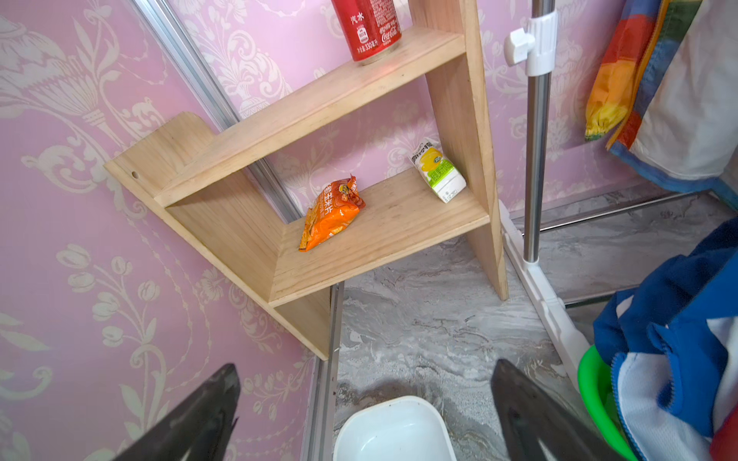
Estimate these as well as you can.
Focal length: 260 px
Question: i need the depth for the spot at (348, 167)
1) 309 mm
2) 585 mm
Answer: 2) 585 mm

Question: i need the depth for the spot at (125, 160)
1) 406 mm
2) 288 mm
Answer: 2) 288 mm

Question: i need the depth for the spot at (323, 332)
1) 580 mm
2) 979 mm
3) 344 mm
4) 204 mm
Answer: 1) 580 mm

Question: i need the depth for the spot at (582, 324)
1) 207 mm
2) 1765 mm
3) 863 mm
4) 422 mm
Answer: 4) 422 mm

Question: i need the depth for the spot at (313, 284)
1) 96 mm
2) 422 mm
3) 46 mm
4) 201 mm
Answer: 2) 422 mm

